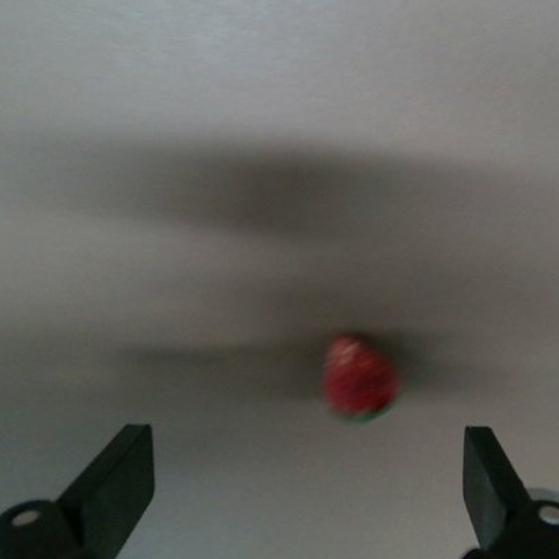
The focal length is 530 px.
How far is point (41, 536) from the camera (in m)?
0.10
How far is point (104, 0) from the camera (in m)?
0.18
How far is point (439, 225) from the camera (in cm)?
22.7
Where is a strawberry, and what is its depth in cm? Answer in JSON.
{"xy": [361, 382], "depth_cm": 22.2}
